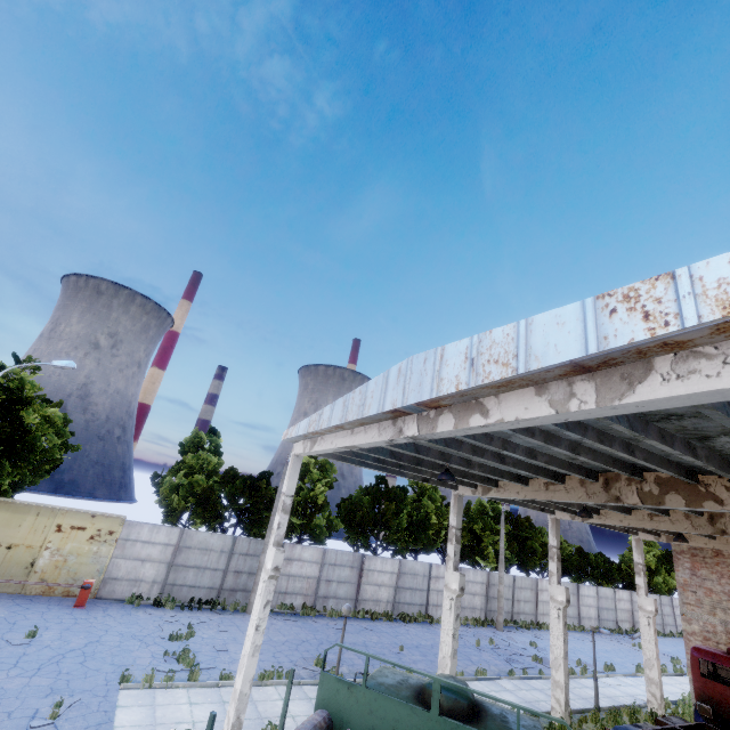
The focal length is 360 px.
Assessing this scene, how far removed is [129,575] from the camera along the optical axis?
1931cm

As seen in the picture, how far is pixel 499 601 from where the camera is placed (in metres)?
28.3

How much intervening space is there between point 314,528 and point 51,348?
77976 millimetres

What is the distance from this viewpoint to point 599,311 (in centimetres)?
367

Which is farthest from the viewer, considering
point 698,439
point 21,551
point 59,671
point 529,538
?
point 529,538

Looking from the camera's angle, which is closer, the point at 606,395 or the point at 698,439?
the point at 606,395

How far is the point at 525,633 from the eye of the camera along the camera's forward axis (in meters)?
28.4

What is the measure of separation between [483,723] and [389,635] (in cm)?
1945

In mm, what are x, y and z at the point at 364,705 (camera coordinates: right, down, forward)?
(-8, 4609, 4941)

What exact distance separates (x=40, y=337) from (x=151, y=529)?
8196cm

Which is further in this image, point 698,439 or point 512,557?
point 512,557

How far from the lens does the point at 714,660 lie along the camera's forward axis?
1390 cm

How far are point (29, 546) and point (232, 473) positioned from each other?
10.5m

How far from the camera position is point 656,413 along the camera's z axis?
550 centimetres

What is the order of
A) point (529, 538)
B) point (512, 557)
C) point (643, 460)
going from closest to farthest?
point (643, 460)
point (512, 557)
point (529, 538)

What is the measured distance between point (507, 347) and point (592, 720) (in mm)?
19705

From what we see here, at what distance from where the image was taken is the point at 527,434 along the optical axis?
7559 mm

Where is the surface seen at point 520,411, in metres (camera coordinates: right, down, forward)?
(1.96, 0.58, 4.61)

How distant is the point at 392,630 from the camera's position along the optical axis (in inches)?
895

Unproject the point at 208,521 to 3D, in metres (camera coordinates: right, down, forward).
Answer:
(-10.74, 10.74, 25.00)

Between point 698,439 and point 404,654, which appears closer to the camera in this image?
point 698,439

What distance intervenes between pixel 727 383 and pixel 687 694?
30.6 meters

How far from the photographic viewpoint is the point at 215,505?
24.9 meters
